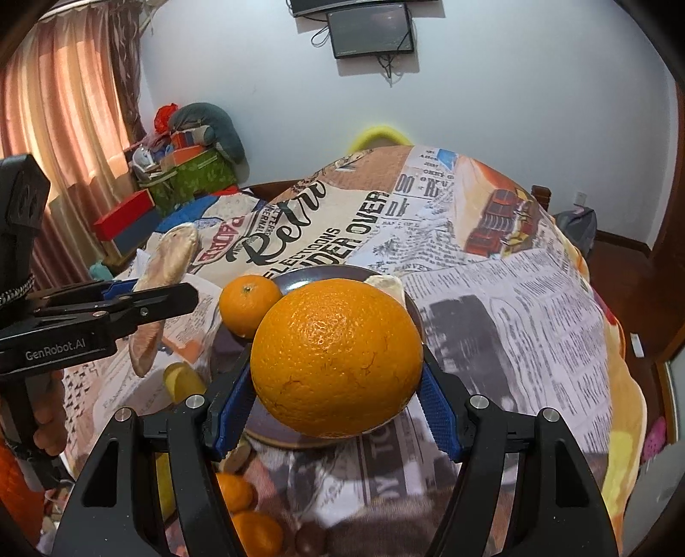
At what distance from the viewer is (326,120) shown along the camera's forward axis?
125.7cm

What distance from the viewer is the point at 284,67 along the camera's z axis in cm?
107.4

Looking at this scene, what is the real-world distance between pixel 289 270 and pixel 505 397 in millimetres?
272

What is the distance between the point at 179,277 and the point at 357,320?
113mm

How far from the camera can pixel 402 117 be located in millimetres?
1136

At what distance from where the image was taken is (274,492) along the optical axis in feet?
0.45

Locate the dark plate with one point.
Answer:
[317,276]

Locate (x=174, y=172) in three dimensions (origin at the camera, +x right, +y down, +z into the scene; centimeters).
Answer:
(-92.4, -64.2, 122.0)

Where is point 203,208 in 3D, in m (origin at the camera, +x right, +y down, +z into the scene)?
(-0.532, -0.309, 0.951)

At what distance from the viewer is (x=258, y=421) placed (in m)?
0.18

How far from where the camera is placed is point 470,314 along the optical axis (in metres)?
0.23

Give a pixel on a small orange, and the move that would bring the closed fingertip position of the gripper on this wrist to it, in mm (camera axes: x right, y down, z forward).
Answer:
[248,305], offset (-77, -18, 94)

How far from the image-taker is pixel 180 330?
0.27m

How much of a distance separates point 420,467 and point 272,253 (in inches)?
13.15

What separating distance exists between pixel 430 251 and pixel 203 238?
14.38 inches

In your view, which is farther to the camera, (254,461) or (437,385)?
(254,461)

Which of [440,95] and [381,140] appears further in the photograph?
[381,140]

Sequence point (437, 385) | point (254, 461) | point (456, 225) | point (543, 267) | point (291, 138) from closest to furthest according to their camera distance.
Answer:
point (437, 385), point (254, 461), point (543, 267), point (456, 225), point (291, 138)

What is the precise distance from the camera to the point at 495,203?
0.40 m
